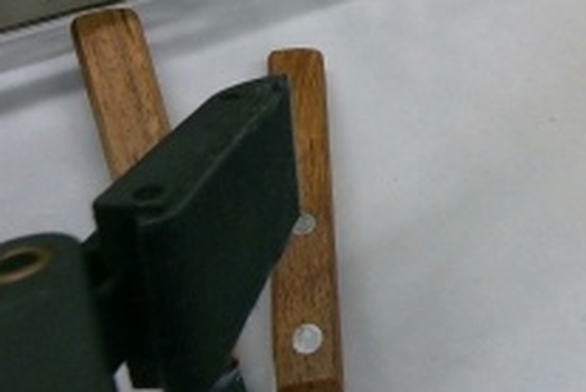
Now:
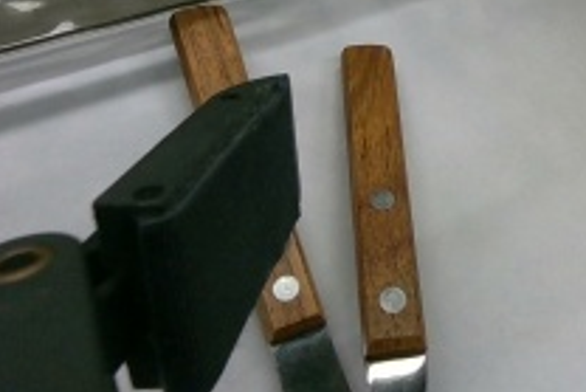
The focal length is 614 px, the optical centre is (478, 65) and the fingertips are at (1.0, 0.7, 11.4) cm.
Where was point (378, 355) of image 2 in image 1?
out of view
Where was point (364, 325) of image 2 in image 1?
[276, 367]
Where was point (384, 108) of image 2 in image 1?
[310, 120]
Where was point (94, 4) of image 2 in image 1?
out of view
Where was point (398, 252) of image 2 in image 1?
[316, 283]
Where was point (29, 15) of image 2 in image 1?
out of view
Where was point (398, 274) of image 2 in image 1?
[315, 309]
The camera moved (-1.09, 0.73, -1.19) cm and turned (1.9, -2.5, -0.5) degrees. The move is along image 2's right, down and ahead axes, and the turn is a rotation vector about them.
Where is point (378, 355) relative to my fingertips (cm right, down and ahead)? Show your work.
Same point in image 1: out of view, so can't triangulate
Depth by eye ≈ 12.7 cm
Right of the camera = (x - centre x) * depth / focal length = (378 - 478) * 12.7 / 614 = -2.1 cm
Down from the camera = (y - centre y) * depth / focal length = (355 - 65) * 12.7 / 614 = 6.0 cm
From the fingertips = (right, down, depth) - fingertips = (-2.1, 6.0, 12.7) - (1.0, 0.7, 11.4) = (-3.1, 5.3, 1.3) cm
If I closed now, would that point be between the fingertips? no
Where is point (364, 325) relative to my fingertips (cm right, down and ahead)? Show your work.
Same point in image 1: (276, 367)
Lens distortion: small
Corrected for the turn = (276, 367) rotated by (-1.9, 2.5, 0.5) degrees = (299, 387)
Shift in x = 299 - 364 = -65 px
Pixels from centre = 299 - 478 = -179 px
Depth = (focal length * move right - pixels from centre * move ahead) / shift = (614 * (-1.09) - (-179) * (-1.19)) / (-65) = (-669.26 - 213.01) / (-65) = -882.27 / (-65) = 13.6 cm
Right of the camera = (x - centre x) * depth / focal length = (364 - 478) * 13.6 / 614 = -2.5 cm
Down from the camera = (y - centre y) * depth / focal length = (325 - 65) * 13.6 / 614 = 5.8 cm
From the fingertips = (right, down, depth) - fingertips = (-2.5, 5.8, 13.6) - (1.0, 0.7, 11.4) = (-3.5, 5.1, 2.2) cm
If I closed now, would that point be between the fingertips? no
